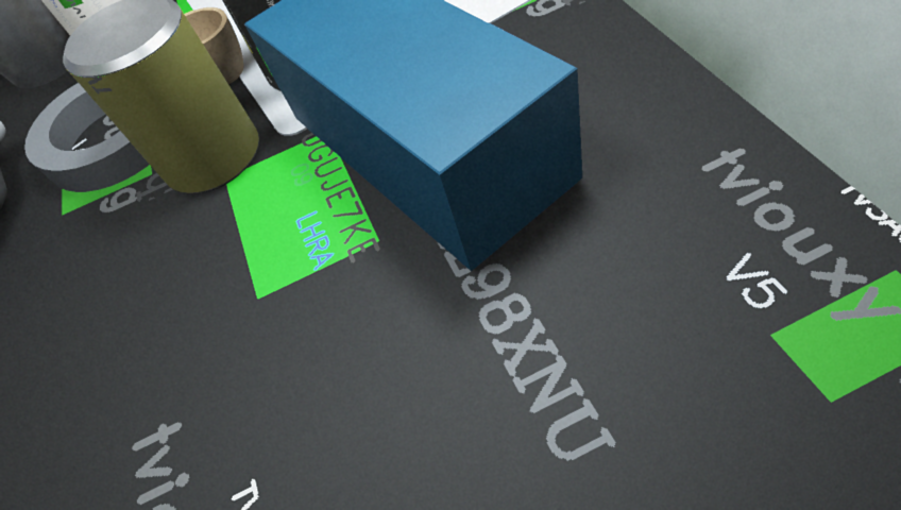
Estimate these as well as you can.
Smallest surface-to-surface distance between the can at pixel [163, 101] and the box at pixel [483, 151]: 1.2in
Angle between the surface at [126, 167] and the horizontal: 90°
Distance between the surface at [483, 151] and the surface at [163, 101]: 8.1in
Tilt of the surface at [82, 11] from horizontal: 90°
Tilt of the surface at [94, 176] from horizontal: 90°
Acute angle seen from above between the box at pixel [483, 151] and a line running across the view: 50°
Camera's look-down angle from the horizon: 53°
